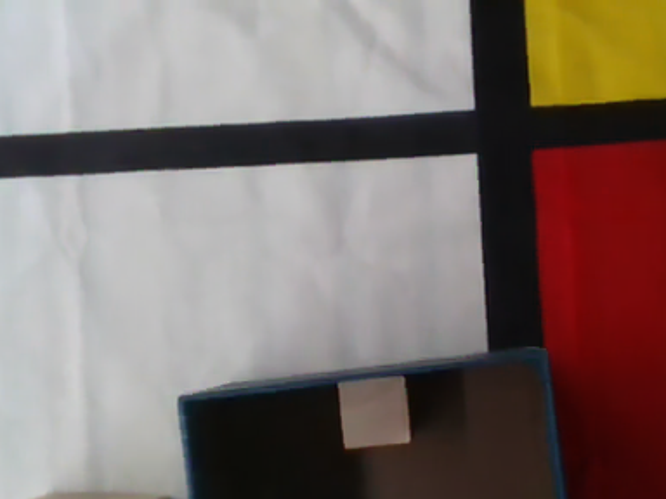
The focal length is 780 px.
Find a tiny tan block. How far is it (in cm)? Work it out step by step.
Position in the image: (373, 397)
Edge pixels: (340, 416), (408, 409)
Apparent size = √((408 - 340)² + (416 - 409)²) = 68 px
Physical size ≈ 3.0 cm
Depth = focal length × physical size / apparent size = 780 × 3.0 / 68 = 34.4 cm
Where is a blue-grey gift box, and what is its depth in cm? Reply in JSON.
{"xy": [273, 468], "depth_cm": 37.1}
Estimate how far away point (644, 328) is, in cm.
38.1
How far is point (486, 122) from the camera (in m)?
0.38
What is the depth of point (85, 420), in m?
0.38
